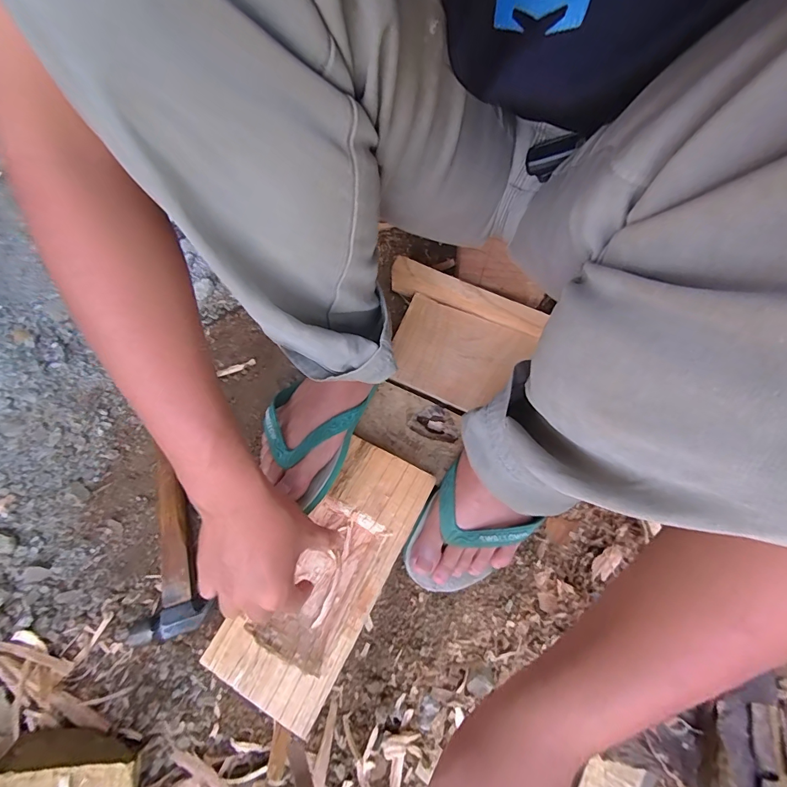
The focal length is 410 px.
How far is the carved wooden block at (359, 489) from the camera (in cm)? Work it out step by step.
Edge pixels: (383, 448), (250, 702)
Physical span ≈ 30.4 cm
Span in the image = √((383 - 250)² + (702 - 448)²) = 287 px
Depth = focal length · physical span / span in the image = 410 · 30.4 / 287 = 43.4 cm
